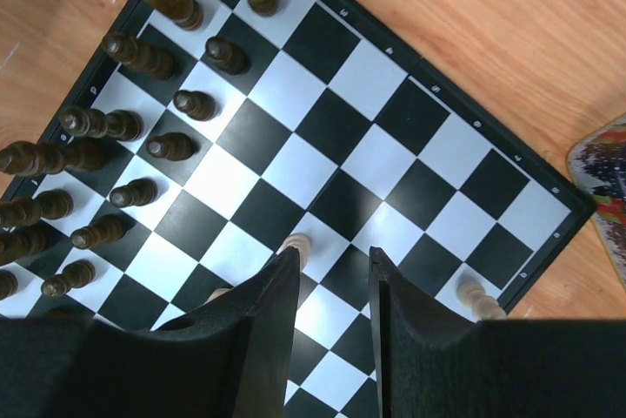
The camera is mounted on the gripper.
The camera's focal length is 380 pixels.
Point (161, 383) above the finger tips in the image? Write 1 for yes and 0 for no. 0
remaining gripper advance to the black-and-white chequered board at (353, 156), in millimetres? 78
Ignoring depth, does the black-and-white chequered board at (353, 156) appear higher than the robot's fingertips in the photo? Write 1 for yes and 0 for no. 1
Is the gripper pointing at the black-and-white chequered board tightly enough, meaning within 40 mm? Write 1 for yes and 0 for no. 1
